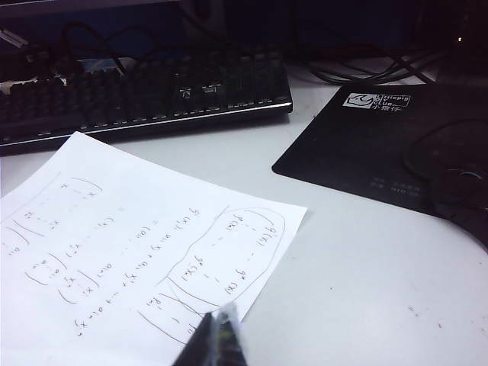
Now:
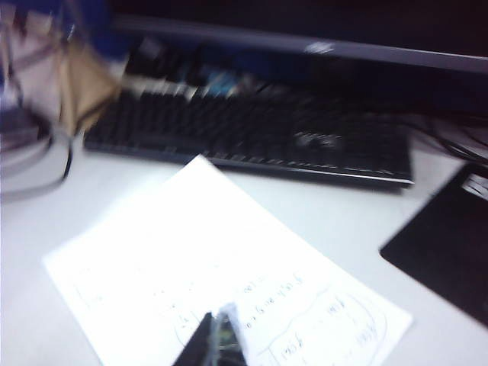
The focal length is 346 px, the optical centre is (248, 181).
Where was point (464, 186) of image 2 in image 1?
[344, 103]
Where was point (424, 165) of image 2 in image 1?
[306, 96]
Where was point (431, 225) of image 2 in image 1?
[317, 137]
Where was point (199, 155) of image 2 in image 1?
[76, 133]
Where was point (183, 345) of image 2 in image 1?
[70, 302]
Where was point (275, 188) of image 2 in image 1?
[166, 144]
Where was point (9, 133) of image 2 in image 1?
out of view
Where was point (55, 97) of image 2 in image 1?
out of view
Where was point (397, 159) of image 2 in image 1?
[276, 87]
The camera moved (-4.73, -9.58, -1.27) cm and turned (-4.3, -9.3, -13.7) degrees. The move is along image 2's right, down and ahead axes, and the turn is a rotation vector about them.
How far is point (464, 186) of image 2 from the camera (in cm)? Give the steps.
In image 1: (344, 103)
Lens distortion: small
Without the rotation = (344, 103) rotated by (4.3, 9.3, 13.7) degrees = (431, 104)
Shift in y = 104 - 186 = -82 px
Pixels from centre = 104 - 181 = -77 px
Depth = (focal length * move down - pixels from centre * move ahead) / shift = (346 * (-9.58) - (-77) * (-1.27)) / (-82) = (-3314.68 - 97.79) / (-82) = -3412.47 / (-82) = 41.6 cm
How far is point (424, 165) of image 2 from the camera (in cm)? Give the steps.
In image 1: (306, 96)
Lens distortion: small
Without the rotation = (306, 96) rotated by (4.3, 9.3, 13.7) degrees = (391, 88)
Shift in y = 88 - 165 = -77 px
Pixels from centre = 88 - 181 = -93 px
Depth = (focal length * move down - pixels from centre * move ahead) / shift = (346 * (-9.58) - (-93) * (-1.27)) / (-77) = (-3314.68 - 118.11) / (-77) = -3432.79 / (-77) = 44.6 cm
